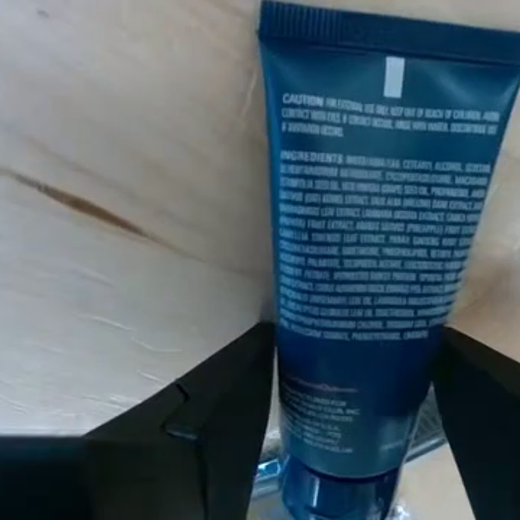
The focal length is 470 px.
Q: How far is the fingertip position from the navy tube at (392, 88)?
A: The navy tube at (392, 88) lies roughly 60 mm from the fingertips.
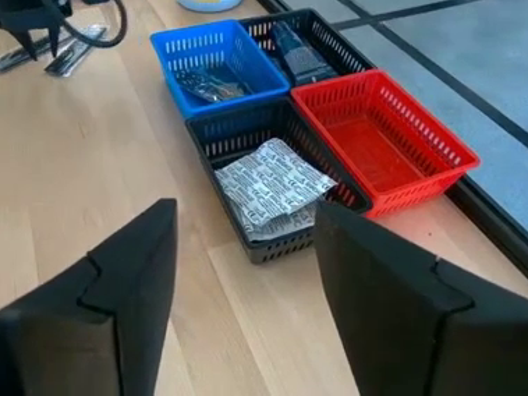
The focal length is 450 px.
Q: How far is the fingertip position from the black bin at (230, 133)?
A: The black bin at (230, 133) lies roughly 352 mm from the fingertips.
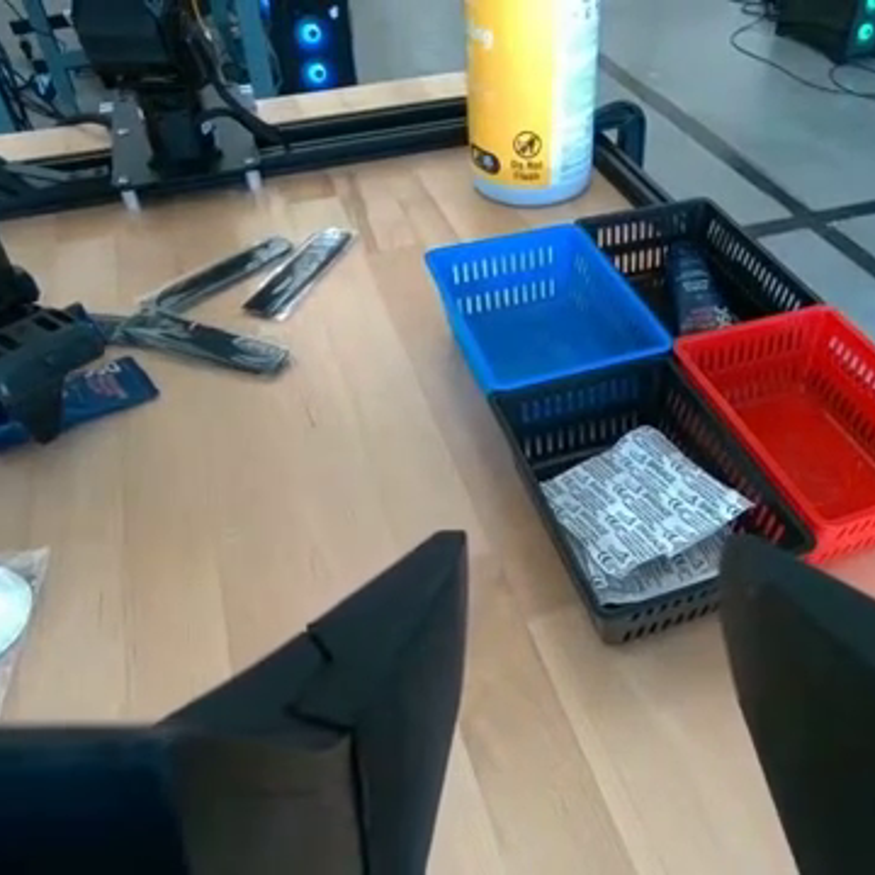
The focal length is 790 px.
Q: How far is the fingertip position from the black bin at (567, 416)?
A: The black bin at (567, 416) lies roughly 354 mm from the fingertips.
